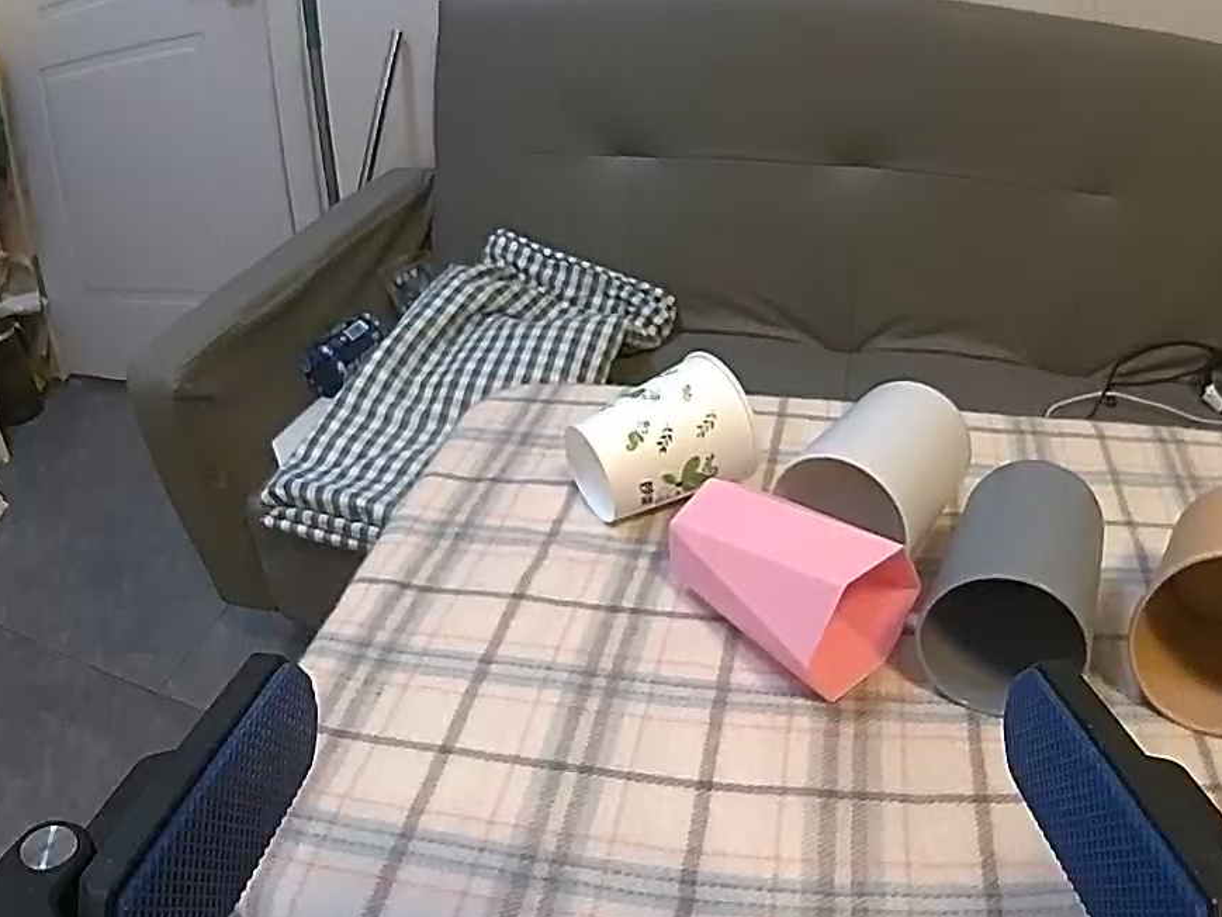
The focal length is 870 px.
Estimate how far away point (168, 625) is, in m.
1.06
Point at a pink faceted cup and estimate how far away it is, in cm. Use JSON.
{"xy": [792, 606], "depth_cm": 31.7}
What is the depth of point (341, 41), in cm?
120.6
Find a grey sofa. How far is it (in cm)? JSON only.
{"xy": [831, 191], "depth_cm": 102.7}
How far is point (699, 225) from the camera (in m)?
1.08
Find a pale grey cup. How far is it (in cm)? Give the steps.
Pixel: (880, 454)
Endpoints: (826, 429), (959, 489)
Size in pixels = √((959 − 826)² + (489 − 429)²) = 146 px
Actual size ≈ 6.7 cm
Depth = focal length × actual size / size in pixels = 870 × 6.7 / 146 = 39.9 cm
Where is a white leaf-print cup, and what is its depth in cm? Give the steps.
Pixel: (665, 433)
Endpoints: (570, 470), (750, 404)
Size in pixels = √((750 − 570)² + (470 − 404)²) = 192 px
Actual size ≈ 9.5 cm
Depth = focal length × actual size / size in pixels = 870 × 9.5 / 192 = 43.0 cm
